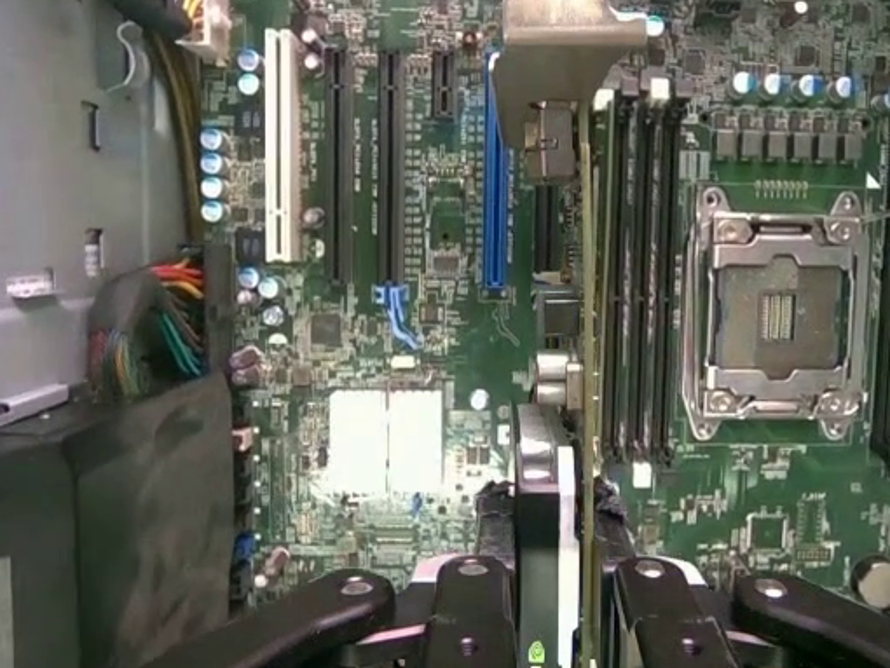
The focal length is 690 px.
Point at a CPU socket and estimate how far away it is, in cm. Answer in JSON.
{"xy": [773, 283], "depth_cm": 27.8}
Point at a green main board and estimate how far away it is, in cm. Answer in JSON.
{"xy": [766, 496], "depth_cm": 28.9}
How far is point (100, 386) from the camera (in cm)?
20.3
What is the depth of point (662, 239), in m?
0.274
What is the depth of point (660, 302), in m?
0.276
